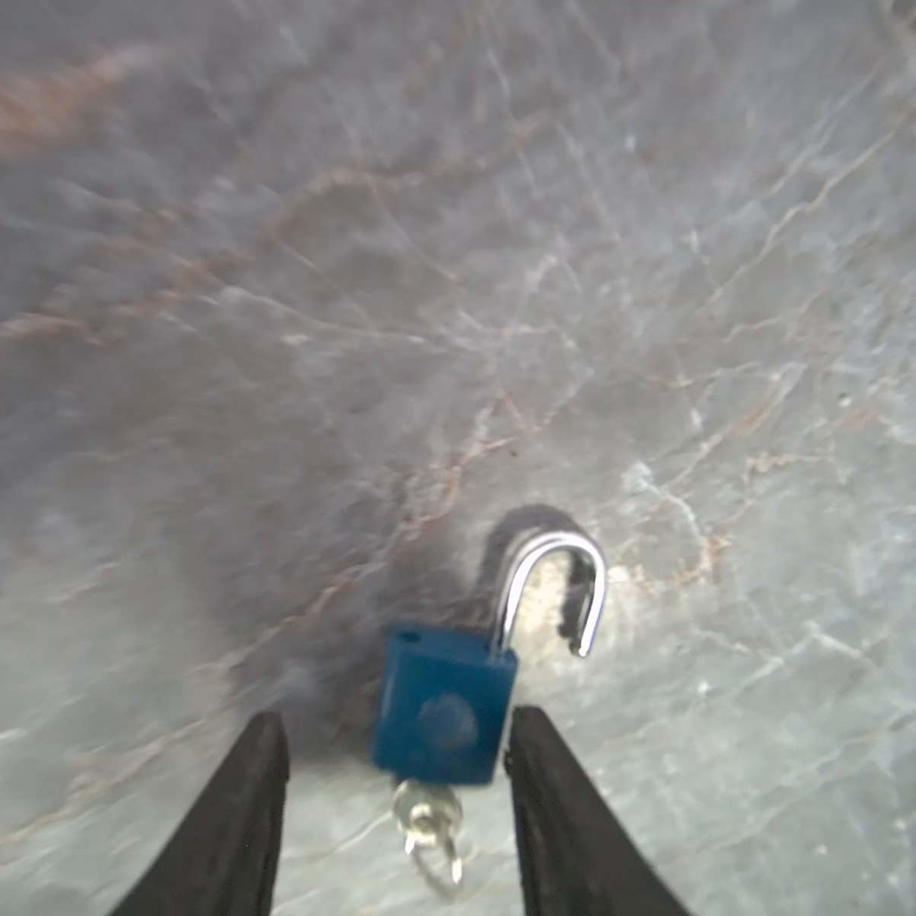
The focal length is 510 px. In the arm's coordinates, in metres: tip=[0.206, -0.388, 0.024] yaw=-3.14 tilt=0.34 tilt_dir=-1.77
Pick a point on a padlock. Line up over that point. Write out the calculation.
Padlock: pixel (451, 672)
Spot straight below the gripper: (381, 728)
Offset right in the picture ≈ 0.013 m
Offset up in the picture ≈ 0.011 m
Picture right, in the arm's axes = (cos(yaw), sin(yaw)) = (cos(-3.14), sin(-3.14)) = (-1.000, -0.002)
Picture up, in the arm's axes = (-sin(yaw), cos(yaw)) = (0.002, -1.000)
Move = offset right × picture right + offset up × picture up = 0.013 × (-1.000, -0.002) + 0.011 × (0.002, -1.000) = (-0.013, -0.011) m
Target = tip + move = (0.206, -0.388) + (-0.013, -0.011) = (0.193, -0.399) m
Distance to move = √((-0.013)² + (-0.011)²) = 0.017 m
Lined up to begin with (within 0.02 m)? 0.017 < 0.02, so yes
